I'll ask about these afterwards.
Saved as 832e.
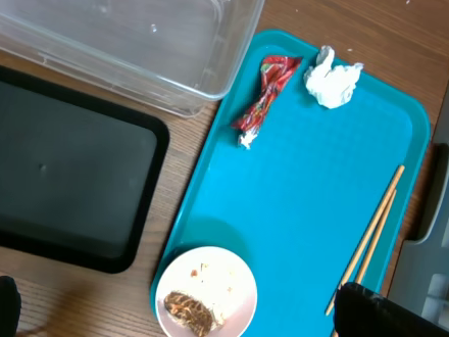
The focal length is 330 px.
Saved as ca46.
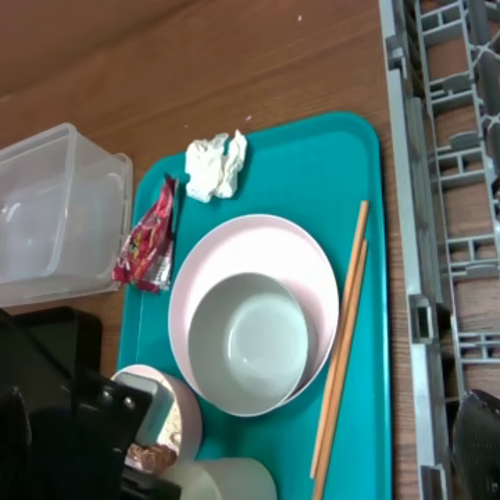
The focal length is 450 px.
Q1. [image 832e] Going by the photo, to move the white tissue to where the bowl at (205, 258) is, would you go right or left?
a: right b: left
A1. b

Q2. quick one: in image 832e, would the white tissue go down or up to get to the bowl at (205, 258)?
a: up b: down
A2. b

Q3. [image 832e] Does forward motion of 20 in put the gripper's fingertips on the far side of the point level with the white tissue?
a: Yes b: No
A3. a

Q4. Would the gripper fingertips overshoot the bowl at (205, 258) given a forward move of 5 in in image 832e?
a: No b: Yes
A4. a

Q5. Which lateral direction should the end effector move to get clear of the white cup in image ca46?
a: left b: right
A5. b

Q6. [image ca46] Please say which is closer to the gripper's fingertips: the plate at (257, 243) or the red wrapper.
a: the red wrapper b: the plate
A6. b

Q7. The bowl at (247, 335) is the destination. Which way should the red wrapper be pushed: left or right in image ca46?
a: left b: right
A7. b

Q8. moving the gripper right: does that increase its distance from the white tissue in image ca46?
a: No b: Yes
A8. b

